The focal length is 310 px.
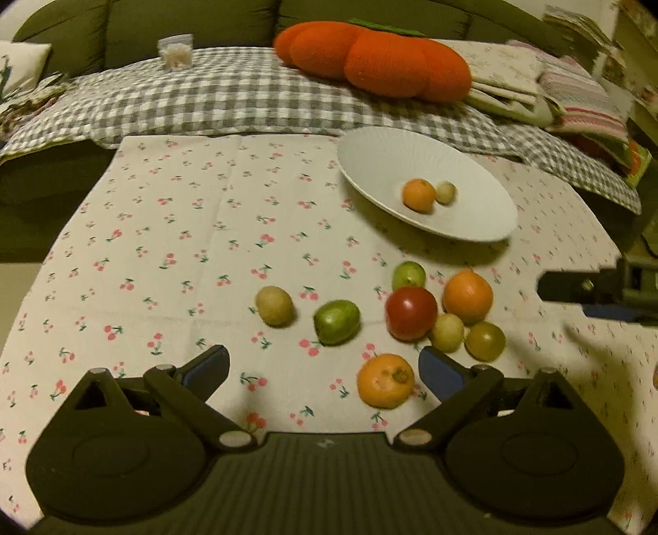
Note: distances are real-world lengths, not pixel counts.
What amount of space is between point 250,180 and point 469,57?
67.3cm

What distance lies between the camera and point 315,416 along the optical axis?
0.568ft

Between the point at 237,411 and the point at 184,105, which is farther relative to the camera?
the point at 184,105

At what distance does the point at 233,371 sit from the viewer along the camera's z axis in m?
0.185

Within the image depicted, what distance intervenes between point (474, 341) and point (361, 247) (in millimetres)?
125

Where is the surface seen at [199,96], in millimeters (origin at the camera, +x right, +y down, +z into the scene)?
(-182, -260, 361)

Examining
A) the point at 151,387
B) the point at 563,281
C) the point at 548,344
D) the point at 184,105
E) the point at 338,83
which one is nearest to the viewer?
the point at 151,387

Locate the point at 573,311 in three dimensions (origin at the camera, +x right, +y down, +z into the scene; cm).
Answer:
(26.7, 3.7, 24.8)

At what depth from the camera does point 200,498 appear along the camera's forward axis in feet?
0.133

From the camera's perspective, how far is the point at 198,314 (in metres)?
0.208

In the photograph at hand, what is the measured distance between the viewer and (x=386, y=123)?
0.406 m

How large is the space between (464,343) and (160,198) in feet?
1.055

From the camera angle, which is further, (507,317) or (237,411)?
(507,317)

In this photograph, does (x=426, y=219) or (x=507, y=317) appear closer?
(x=507, y=317)

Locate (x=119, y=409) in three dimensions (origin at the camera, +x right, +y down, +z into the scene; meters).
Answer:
(-0.054, 0.035, 0.061)

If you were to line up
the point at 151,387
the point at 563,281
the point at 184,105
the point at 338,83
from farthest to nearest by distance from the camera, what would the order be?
the point at 338,83
the point at 184,105
the point at 563,281
the point at 151,387

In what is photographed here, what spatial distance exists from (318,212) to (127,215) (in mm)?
200

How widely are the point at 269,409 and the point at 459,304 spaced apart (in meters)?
0.154

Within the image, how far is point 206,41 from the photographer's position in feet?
2.110

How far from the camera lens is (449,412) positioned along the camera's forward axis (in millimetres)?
69

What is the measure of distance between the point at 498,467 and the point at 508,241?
32.3cm

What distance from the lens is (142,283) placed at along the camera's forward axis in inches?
8.53

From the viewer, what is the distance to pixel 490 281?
0.261m
